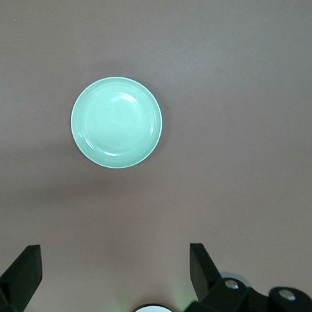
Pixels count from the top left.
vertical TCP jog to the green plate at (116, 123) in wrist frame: 0.088 m up
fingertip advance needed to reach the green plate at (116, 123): 0.418 m
